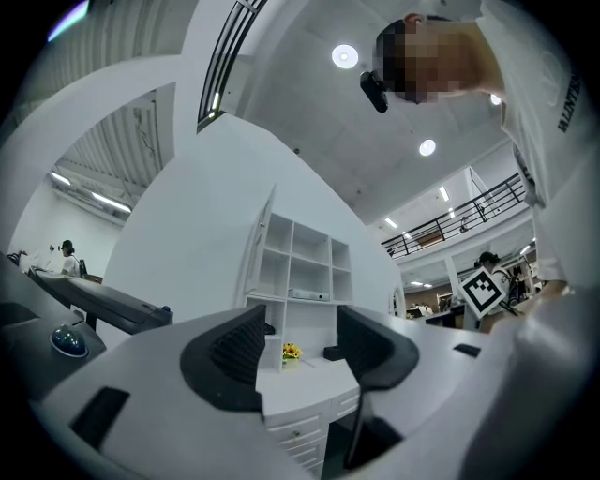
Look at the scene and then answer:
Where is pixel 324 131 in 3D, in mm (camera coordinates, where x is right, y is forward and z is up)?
(748, 3852, 3397)

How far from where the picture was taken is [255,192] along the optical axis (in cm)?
140.4

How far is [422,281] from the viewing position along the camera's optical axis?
20.090 ft

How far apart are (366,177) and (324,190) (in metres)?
4.01

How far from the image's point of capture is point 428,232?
3.91 meters

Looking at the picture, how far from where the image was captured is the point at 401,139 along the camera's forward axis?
344.1 centimetres

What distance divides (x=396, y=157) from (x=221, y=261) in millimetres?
5838

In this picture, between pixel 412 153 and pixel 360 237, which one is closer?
pixel 360 237

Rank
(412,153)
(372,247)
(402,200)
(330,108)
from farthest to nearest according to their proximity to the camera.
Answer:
(402,200), (412,153), (330,108), (372,247)

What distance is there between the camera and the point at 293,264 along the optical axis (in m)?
1.23

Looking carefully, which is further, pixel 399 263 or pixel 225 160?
pixel 399 263

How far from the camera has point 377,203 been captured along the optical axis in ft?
19.08

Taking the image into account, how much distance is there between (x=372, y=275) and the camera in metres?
2.00

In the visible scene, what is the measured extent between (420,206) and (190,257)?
786.5 cm

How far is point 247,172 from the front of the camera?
1446 mm

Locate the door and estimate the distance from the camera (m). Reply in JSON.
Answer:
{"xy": [262, 234], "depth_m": 0.689}

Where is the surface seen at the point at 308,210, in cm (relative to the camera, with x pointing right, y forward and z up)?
(9.5, 174.1, 35.0)

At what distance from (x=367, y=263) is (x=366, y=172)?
4.31 metres
